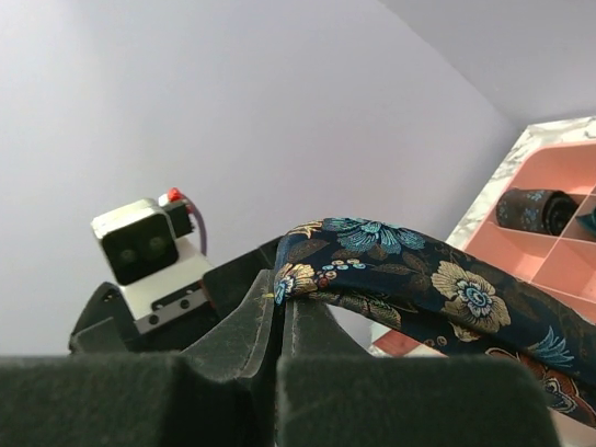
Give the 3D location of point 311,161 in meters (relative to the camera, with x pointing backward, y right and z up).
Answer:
(-0.753, 0.024, 0.108)

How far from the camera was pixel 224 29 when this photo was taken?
27.44 inches

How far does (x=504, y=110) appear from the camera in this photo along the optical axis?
805 mm

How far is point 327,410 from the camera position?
0.102 feet

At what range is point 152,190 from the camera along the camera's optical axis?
2.288ft

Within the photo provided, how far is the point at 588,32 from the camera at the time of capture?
1.747 feet

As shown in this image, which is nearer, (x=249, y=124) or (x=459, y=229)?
(x=249, y=124)

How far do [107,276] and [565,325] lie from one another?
692 mm

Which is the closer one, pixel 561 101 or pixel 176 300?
pixel 176 300

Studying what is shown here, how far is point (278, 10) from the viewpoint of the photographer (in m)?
0.713

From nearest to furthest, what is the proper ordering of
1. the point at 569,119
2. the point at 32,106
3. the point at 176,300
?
the point at 176,300, the point at 32,106, the point at 569,119

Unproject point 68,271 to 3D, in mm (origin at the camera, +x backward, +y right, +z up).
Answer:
(-687, -367, -76)

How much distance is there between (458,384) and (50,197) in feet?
2.458

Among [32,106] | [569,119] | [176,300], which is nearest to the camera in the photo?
[176,300]

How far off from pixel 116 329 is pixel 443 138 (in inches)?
27.94

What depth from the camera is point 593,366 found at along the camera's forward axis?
0.129 metres

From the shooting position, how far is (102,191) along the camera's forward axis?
683 mm

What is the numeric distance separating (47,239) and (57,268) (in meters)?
0.049

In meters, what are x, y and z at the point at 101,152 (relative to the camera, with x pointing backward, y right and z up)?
(-0.676, -0.309, 0.111)

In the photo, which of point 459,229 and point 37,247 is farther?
point 459,229

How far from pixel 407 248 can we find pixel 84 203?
0.665 m

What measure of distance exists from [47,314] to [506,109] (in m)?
0.877

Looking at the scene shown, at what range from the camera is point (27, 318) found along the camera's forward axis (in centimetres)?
68.0
